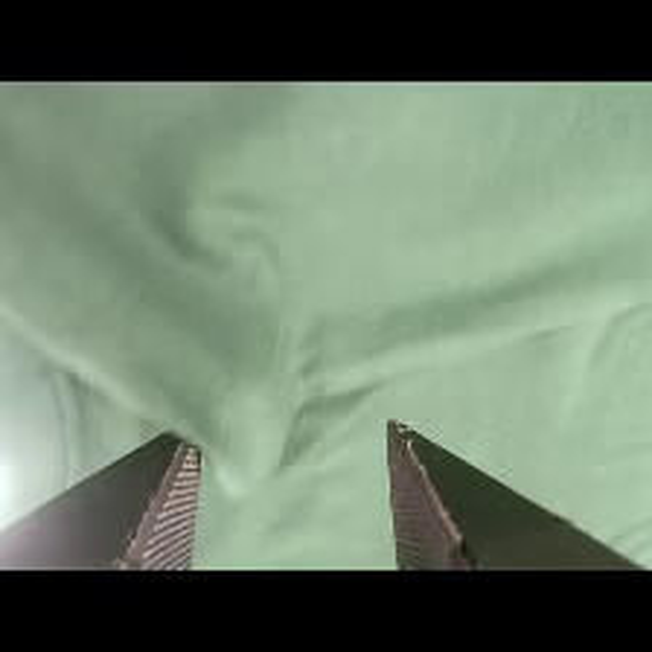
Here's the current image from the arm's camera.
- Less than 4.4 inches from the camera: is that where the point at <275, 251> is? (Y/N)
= N
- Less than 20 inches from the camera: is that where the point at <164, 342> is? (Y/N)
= Y
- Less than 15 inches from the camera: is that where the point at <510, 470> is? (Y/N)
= Y
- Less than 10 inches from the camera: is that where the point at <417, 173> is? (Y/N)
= Y
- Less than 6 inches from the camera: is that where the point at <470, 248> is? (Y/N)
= N
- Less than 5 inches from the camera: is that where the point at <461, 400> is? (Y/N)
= N
